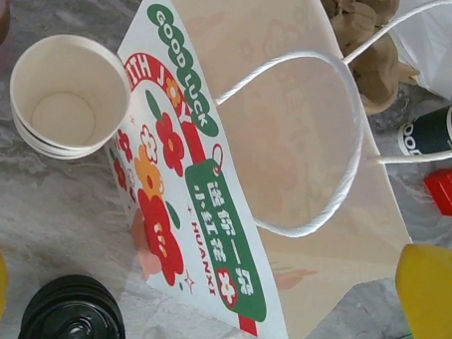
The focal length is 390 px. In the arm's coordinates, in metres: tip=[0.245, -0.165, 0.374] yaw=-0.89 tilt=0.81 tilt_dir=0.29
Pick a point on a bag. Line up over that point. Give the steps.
Bag: at (199, 66)
Going straight down, the gripper lands at: (72, 244)
Error right in the image: about 0.036 m
Error up in the image: about 0.096 m
Image right, in the arm's axes = (cos(yaw), sin(yaw)) = (cos(-0.89), sin(-0.89)) = (0.629, -0.777)
Image up, in the arm's axes = (-sin(yaw), cos(yaw)) = (0.777, 0.629)
Move = error right * image right + error up * image up = 0.036 * (0.629, -0.777) + 0.096 * (0.777, 0.629) = (0.097, 0.032) m
New position = tip + move = (0.245, -0.165) + (0.097, 0.032) = (0.342, -0.133) m
Distance to move = sqrt(0.097^2 + 0.032^2) = 0.102 m
Already lined up (within 0.02 m)? 0.102 >= 0.02, so no
